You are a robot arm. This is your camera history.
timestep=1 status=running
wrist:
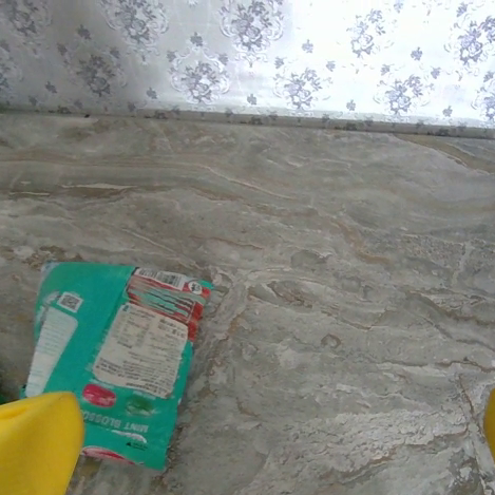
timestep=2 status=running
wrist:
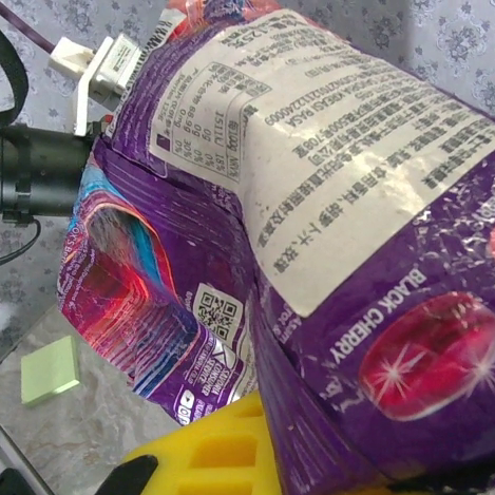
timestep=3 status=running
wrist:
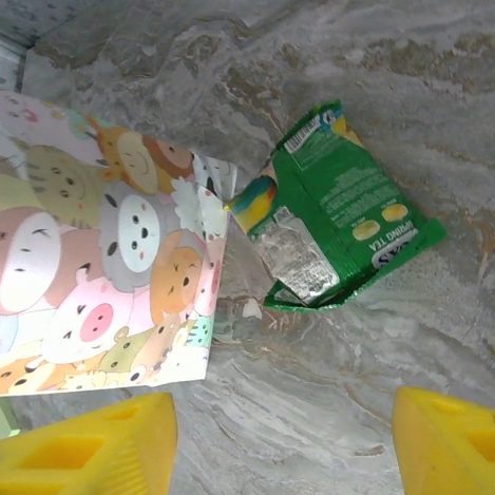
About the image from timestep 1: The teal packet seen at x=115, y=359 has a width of 9.2 centimeters.
